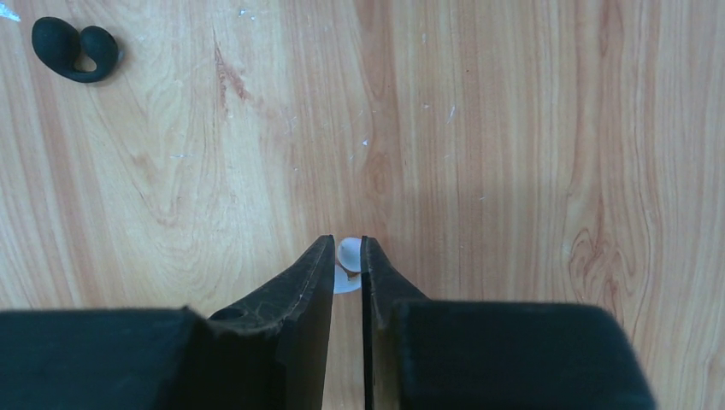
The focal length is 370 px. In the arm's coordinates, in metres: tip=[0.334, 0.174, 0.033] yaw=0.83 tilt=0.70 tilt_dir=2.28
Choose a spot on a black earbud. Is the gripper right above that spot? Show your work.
Black earbud: pixel (59, 43)
Where the gripper would land: (342, 233)
Error right in the image ≈ -0.106 m
Error up in the image ≈ 0.080 m
Image right, in the arm's axes = (cos(yaw), sin(yaw)) = (cos(0.83), sin(0.83)) = (0.675, 0.738)
Image up, in the arm's axes = (-sin(yaw), cos(yaw)) = (-0.738, 0.675)
Move = error right × image right + error up × image up = -0.106 × (0.675, 0.738) + 0.080 × (-0.738, 0.675) = (-0.131, -0.024) m
New position = tip + move = (0.334, 0.174) + (-0.131, -0.024) = (0.203, 0.150) m
Length of the move = √((-0.131)² + (-0.024)²) = 0.133 m
Lined up (within 0.02 m)? 0.133 ≥ 0.02, so no
